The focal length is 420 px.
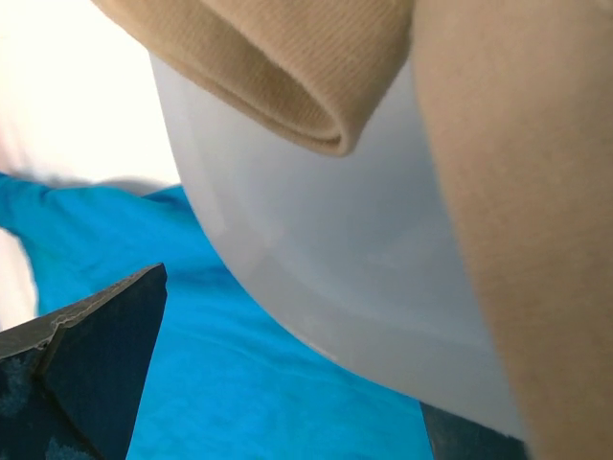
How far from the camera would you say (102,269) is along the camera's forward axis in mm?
342

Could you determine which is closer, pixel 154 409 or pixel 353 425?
pixel 353 425

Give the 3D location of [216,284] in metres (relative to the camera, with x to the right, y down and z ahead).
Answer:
(-0.054, 0.032, 0.245)

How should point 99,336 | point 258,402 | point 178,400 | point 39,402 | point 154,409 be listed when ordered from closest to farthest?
point 39,402
point 99,336
point 258,402
point 178,400
point 154,409

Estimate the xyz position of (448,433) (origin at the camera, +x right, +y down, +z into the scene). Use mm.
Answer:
(36, 51, 105)

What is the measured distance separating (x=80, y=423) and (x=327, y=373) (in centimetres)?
14.8

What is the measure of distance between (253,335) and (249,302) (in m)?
0.025

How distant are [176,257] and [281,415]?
0.121 meters

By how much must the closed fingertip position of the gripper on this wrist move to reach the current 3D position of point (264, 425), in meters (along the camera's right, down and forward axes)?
(-0.018, 0.112, 0.124)

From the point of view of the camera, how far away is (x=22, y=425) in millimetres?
68

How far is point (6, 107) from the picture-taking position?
387 mm

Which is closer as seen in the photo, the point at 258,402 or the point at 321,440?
the point at 321,440

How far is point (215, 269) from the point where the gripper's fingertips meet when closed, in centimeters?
10.7

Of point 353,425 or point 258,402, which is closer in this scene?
point 353,425

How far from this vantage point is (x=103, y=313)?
9.8 centimetres

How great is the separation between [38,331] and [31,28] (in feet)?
1.078

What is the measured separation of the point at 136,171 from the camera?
0.276 m

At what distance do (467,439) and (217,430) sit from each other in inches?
10.58

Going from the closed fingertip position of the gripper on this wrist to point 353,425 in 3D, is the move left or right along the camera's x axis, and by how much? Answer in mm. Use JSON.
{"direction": "right", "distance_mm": 35}

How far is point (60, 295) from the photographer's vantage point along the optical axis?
1.437 ft

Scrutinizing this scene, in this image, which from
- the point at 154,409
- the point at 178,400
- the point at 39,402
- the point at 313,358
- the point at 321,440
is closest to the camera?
the point at 39,402

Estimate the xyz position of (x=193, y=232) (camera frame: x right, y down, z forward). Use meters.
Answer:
(-0.067, 0.001, 0.244)

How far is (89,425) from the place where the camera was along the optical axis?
0.301 ft

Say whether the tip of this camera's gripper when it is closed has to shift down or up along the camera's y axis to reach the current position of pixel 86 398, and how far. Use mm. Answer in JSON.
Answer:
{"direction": "down", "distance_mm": 20}

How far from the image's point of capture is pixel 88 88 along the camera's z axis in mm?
284

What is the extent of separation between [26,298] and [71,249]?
10.60 inches

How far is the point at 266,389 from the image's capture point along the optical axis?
259 millimetres
